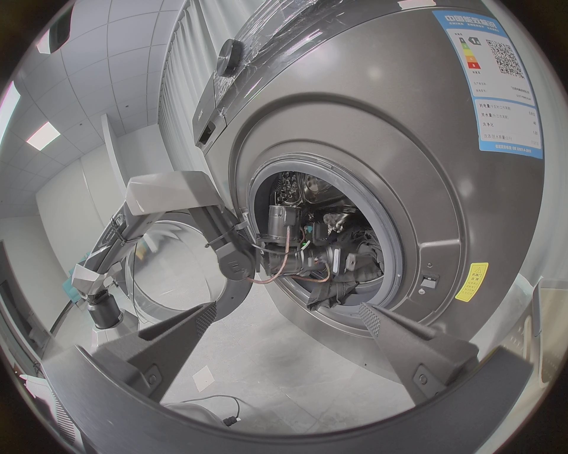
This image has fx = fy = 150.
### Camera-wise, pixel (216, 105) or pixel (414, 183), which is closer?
pixel (414, 183)

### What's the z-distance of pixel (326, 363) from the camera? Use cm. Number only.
41.8

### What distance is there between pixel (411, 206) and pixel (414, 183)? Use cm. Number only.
2.2

